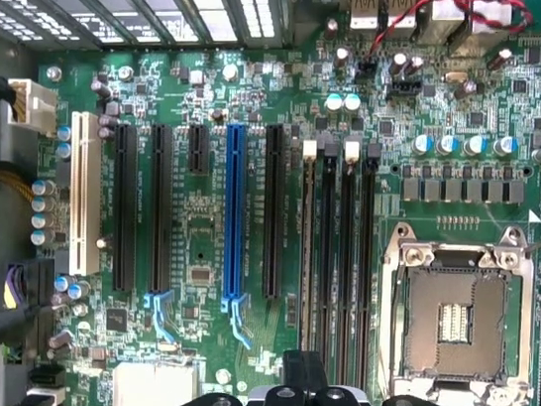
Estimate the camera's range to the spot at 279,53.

Approximately 0.212 metres

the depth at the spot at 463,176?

Approximately 0.202 metres

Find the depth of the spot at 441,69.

Approximately 0.205 metres

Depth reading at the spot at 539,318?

Approximately 0.198 metres

